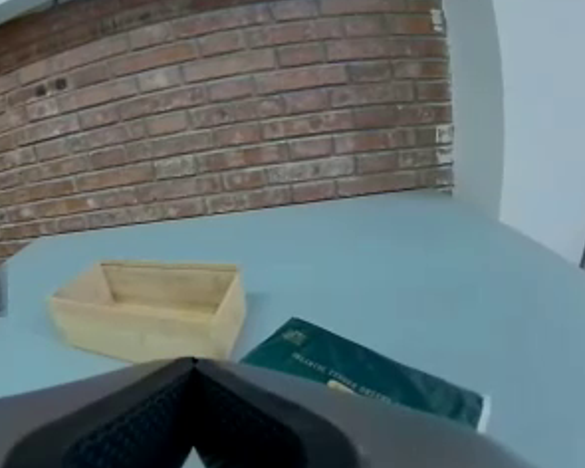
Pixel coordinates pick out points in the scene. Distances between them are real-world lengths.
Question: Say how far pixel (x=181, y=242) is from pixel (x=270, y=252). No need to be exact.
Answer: Approximately 21 cm

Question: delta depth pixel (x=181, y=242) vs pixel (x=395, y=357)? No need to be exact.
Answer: Approximately 30 cm

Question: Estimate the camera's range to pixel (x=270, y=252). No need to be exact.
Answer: Approximately 57 cm

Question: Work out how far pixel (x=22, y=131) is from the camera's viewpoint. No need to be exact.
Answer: Approximately 60 cm

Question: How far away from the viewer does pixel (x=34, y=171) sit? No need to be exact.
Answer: Approximately 65 cm

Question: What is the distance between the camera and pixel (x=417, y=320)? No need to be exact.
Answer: Approximately 38 cm

